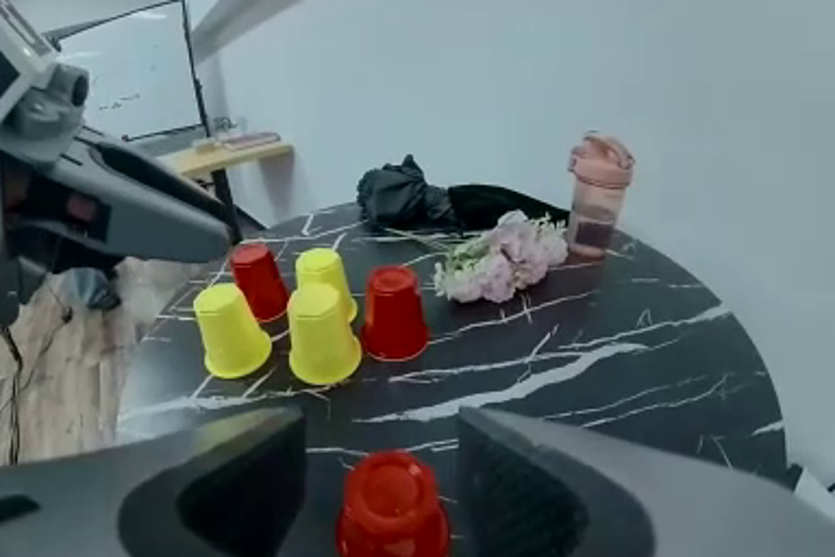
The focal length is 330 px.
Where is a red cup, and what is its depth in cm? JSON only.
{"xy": [394, 325], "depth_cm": 31.0}
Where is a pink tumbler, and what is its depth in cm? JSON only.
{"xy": [603, 166], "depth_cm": 41.2}
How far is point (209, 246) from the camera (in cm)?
16.2
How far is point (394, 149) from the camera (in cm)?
98.6
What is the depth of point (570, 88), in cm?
54.2
